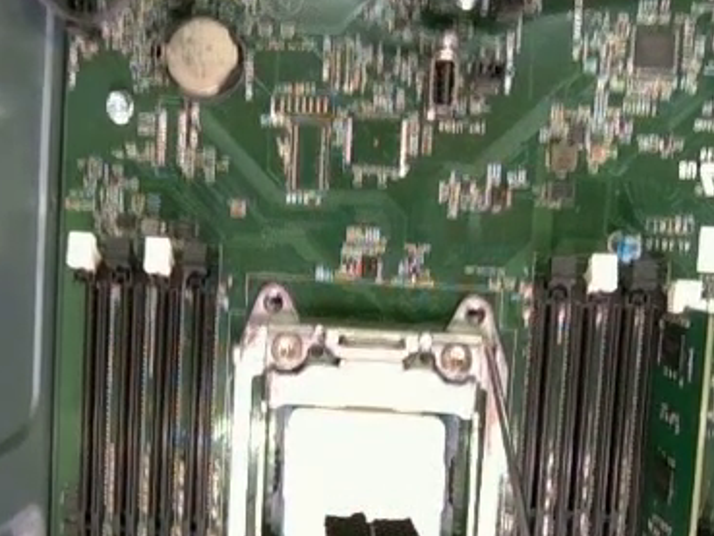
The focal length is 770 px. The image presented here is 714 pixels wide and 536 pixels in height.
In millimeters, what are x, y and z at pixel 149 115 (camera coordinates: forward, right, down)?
(211, -58, -43)

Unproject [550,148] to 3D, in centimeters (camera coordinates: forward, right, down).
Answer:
(21.1, 5.3, -3.3)

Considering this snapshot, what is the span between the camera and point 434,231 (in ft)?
0.699

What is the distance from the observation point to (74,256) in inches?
7.74

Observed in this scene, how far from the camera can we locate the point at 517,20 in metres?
0.208

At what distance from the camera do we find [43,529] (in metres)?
0.221

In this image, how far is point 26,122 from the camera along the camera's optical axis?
195mm

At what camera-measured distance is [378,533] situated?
0.493 ft

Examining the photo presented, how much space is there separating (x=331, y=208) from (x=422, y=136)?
3.2 cm

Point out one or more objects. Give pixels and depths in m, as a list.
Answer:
- thin locking lever (517, 504): 0.217 m
- cpu cover (362, 355): 0.210 m

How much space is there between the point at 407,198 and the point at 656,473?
9.8 centimetres

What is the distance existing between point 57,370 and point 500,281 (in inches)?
5.05

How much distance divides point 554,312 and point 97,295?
125mm

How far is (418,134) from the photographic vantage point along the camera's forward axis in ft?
0.692

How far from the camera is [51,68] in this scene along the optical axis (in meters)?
0.205
